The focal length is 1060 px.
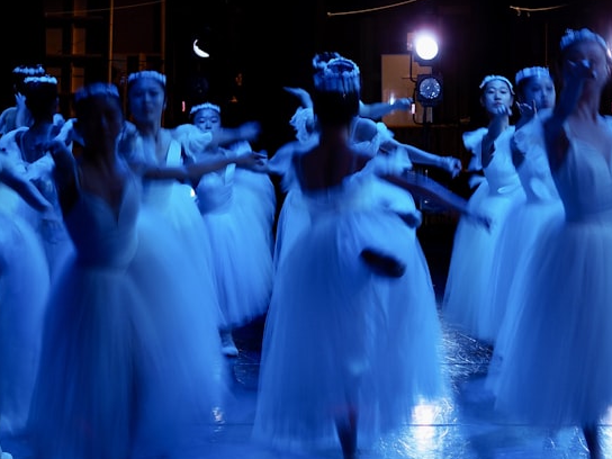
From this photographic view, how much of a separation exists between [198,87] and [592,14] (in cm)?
505

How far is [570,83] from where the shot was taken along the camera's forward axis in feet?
13.5

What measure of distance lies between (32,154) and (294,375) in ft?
9.05

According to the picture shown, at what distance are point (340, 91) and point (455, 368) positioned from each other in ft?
9.67

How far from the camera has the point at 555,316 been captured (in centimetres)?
407

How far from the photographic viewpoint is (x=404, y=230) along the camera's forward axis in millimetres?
4329

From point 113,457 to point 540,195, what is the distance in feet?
10.7

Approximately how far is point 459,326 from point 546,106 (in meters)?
2.18

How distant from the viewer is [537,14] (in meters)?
13.0

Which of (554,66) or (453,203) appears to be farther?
(554,66)

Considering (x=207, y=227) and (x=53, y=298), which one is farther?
(x=207, y=227)

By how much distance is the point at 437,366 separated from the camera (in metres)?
4.28

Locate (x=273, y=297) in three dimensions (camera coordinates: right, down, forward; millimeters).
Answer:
(-129, 278, 4365)

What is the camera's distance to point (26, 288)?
4612 mm

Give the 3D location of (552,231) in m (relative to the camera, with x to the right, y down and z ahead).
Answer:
(1.00, 0.01, 4.22)

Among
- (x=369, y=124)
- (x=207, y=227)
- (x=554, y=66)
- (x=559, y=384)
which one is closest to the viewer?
(x=559, y=384)

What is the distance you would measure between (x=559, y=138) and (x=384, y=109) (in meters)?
2.91

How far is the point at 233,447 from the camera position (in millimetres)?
4997

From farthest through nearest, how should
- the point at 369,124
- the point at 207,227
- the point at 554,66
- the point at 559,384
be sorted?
1. the point at 554,66
2. the point at 207,227
3. the point at 369,124
4. the point at 559,384

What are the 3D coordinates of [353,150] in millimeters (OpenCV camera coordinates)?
(191, -316, 4222)

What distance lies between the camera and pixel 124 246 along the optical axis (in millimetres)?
4075

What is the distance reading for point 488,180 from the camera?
23.8ft

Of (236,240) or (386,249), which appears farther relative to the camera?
(236,240)
